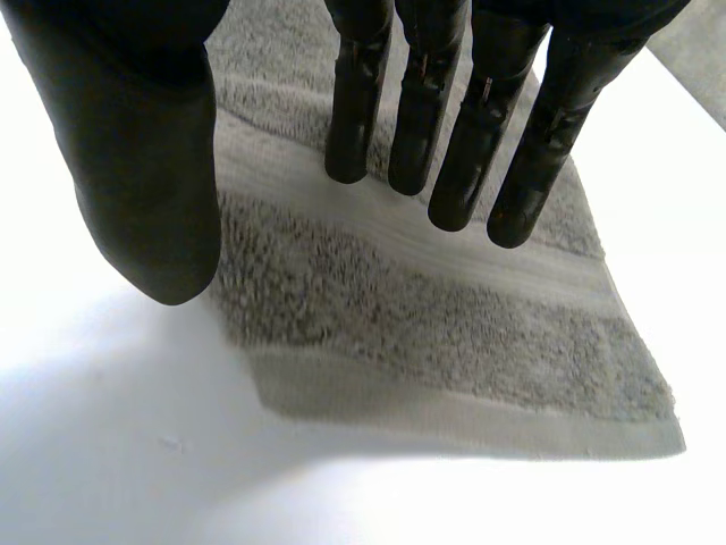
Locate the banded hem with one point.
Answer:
(454, 319)

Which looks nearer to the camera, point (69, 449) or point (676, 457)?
point (69, 449)

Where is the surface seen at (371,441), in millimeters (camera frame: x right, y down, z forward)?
(4, 55, 142)

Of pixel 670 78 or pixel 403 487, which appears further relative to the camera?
pixel 670 78

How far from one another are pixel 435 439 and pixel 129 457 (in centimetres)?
9.3

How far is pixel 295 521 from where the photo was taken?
0.408 ft

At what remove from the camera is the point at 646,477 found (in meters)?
0.187

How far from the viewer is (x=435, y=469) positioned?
149mm

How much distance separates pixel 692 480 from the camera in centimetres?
19.8

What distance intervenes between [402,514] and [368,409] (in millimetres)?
33

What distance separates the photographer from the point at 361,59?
145 millimetres

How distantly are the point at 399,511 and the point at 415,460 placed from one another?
16mm

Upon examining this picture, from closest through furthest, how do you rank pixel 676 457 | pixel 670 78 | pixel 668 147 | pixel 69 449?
1. pixel 69 449
2. pixel 676 457
3. pixel 668 147
4. pixel 670 78

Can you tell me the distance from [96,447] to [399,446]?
0.088 metres

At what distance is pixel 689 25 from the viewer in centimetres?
58.7

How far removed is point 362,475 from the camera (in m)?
0.138

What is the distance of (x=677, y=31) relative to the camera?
0.597 metres

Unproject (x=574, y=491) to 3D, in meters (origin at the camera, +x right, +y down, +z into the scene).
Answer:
(0.082, 0.084, 0.168)
